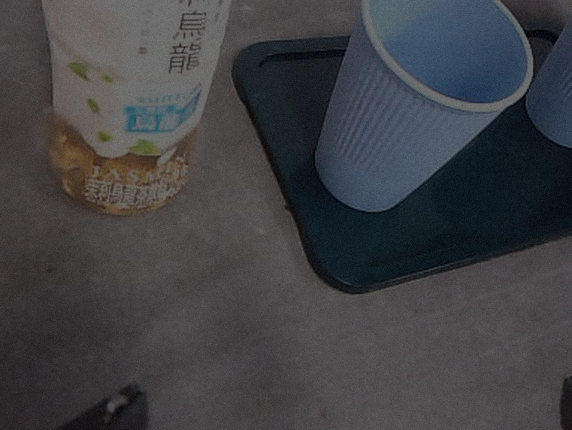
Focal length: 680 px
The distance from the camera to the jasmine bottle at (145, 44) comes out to 23 centimeters.
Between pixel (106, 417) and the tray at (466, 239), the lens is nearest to pixel (106, 417).
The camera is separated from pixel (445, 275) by 36 centimeters.
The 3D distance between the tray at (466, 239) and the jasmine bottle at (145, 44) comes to 21 centimeters.
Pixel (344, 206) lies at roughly 36 centimeters from the camera.
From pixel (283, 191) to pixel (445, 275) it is 10 centimeters.
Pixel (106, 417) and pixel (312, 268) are 24 centimeters apart.
